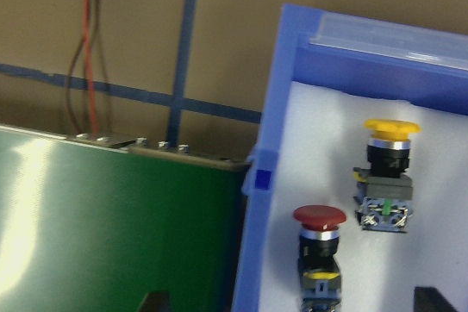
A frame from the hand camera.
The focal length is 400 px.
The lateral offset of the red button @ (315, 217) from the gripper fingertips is 3 cm right.
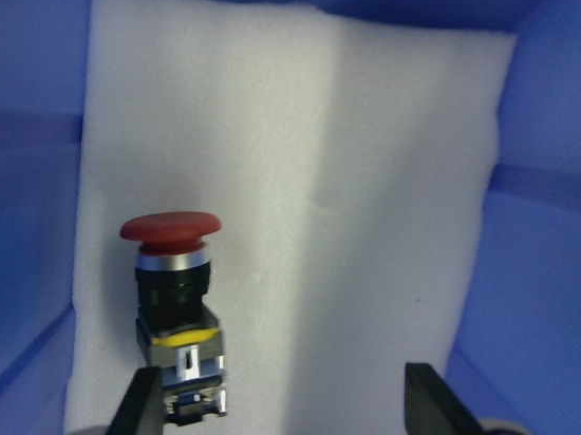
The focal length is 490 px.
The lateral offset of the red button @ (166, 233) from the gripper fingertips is 4 cm left.
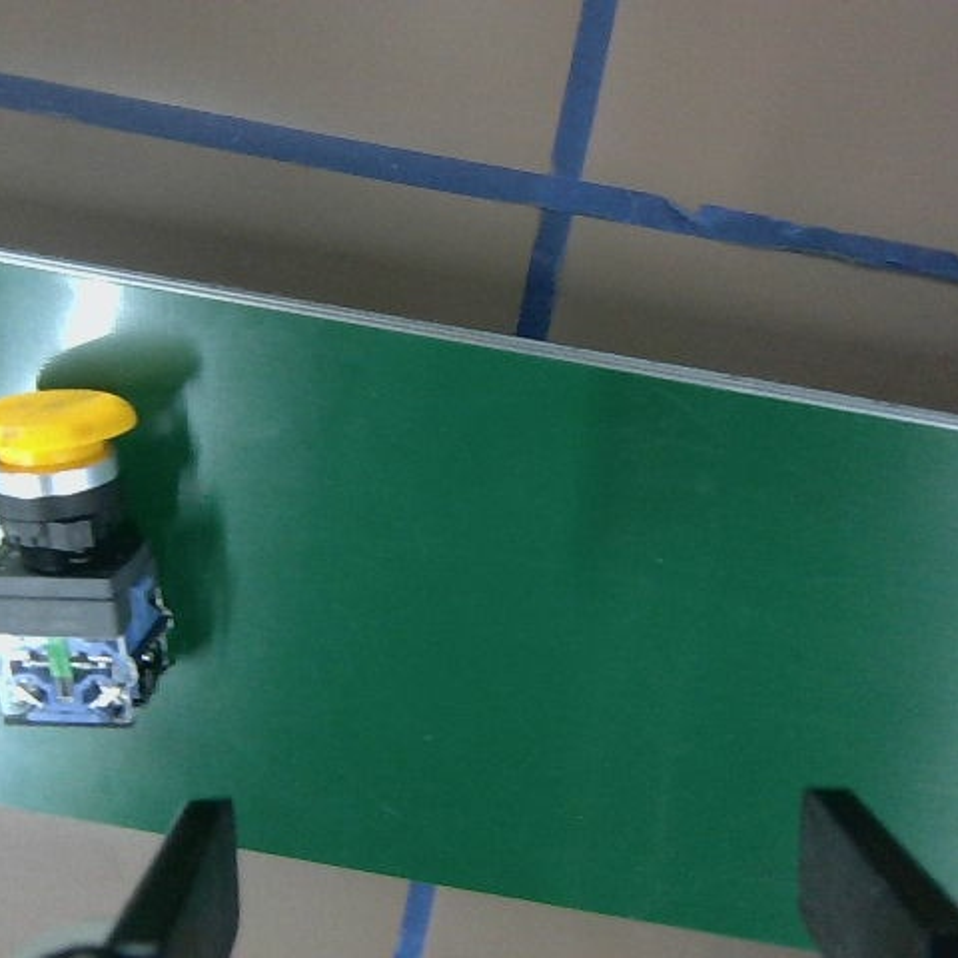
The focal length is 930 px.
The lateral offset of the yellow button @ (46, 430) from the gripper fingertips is 10 cm left.
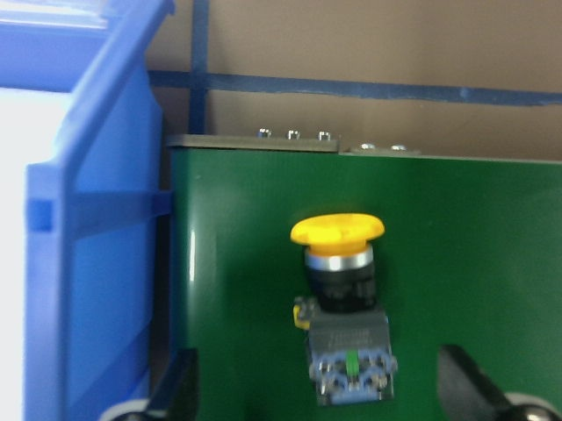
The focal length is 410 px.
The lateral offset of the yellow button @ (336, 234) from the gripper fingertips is 1 cm right.
